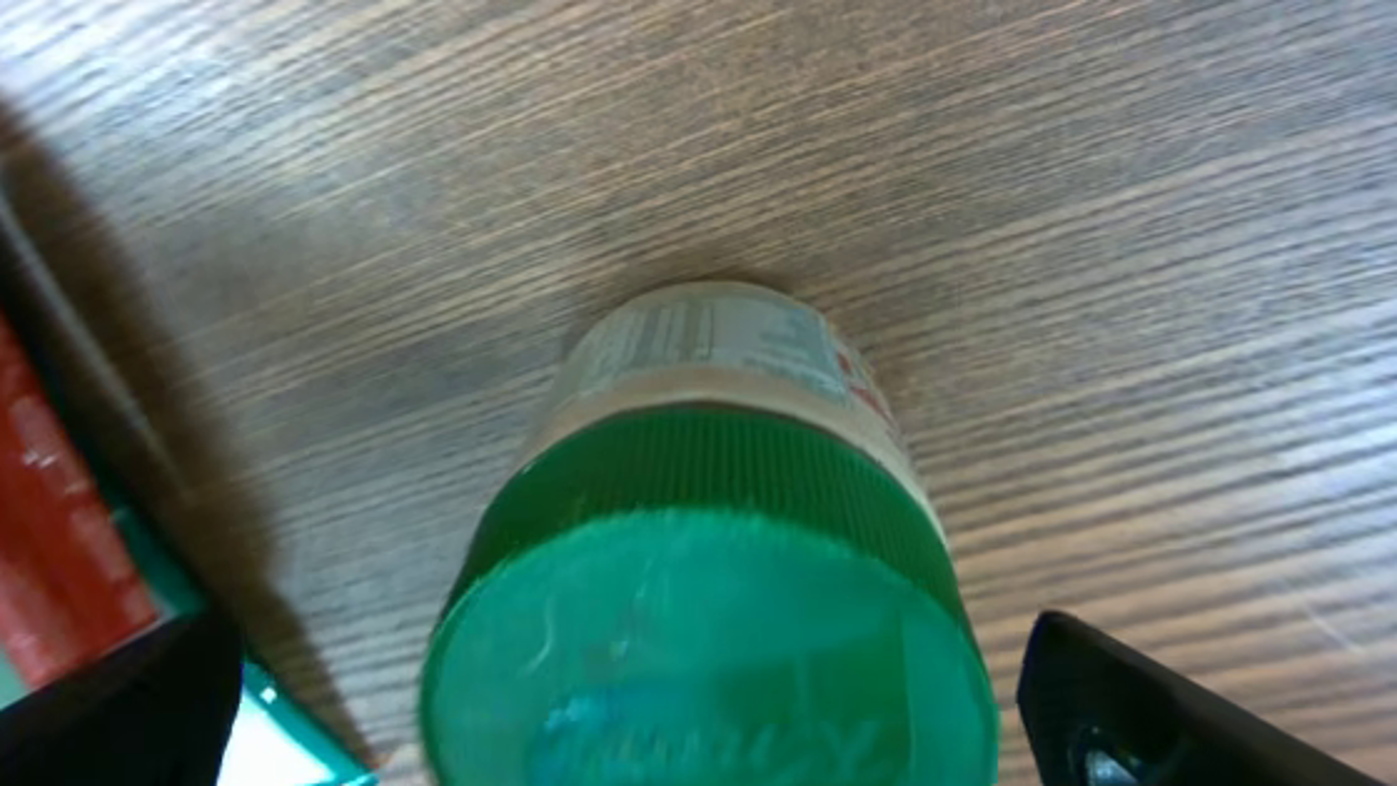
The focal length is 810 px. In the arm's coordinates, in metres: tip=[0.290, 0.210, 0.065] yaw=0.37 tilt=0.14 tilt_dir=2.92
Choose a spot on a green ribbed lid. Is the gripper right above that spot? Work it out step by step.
Green ribbed lid: at (702, 650)
Going straight down, the gripper lands at: (629, 650)
Gap right in the image ≈ 0.009 m
Gap up in the image ≈ 0.008 m
Image right, in the arm's axes = (cos(yaw), sin(yaw)) = (cos(0.37), sin(0.37)) = (0.932, 0.362)
Image up, in the arm's axes = (-sin(yaw), cos(yaw)) = (-0.362, 0.932)
Move = gap right × image right + gap up × image up = 0.009 × (0.932, 0.362) + 0.008 × (-0.362, 0.932) = (0.005, 0.011) m
Target = tip + move = (0.290, 0.210) + (0.005, 0.011) = (0.295, 0.221) m
Length of the move = √(0.005² + 0.011²) = 0.012 m
Lined up (within 0.02 m)? 0.012 < 0.02, so yes
